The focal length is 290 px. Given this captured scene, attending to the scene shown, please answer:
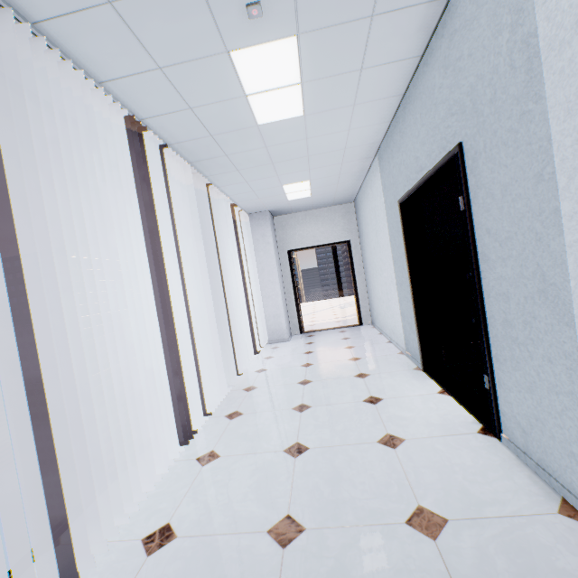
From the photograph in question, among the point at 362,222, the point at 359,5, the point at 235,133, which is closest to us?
the point at 359,5

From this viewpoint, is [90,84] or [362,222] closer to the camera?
[90,84]

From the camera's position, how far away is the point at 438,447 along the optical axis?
82.5 inches

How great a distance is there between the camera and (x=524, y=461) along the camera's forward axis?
1.83 metres

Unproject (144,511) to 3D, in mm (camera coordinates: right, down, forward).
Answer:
(-953, 1473, 1912)

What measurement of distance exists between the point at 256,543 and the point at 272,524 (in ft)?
0.43

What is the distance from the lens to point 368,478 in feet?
6.23

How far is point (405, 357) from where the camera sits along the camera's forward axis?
13.8ft

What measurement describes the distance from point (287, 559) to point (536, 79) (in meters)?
2.56

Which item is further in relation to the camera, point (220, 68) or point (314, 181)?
point (314, 181)

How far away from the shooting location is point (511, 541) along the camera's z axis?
1348 mm

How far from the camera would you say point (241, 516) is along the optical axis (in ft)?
5.73

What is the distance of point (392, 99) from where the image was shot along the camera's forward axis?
115 inches

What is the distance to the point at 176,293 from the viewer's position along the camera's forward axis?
3.73 meters

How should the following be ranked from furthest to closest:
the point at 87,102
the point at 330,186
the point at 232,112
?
the point at 330,186
the point at 232,112
the point at 87,102

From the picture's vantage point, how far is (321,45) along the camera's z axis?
2.09 meters

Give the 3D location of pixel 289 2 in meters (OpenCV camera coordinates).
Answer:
(0.00, -1.71, 1.73)

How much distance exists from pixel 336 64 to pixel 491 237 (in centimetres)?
178

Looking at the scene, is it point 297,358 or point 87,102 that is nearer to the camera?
point 87,102

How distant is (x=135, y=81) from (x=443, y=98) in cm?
230

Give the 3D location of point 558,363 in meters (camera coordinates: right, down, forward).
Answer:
(1.35, 0.37, 1.44)

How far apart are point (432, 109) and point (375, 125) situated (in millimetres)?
1153

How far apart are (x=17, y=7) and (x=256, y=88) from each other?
148 cm
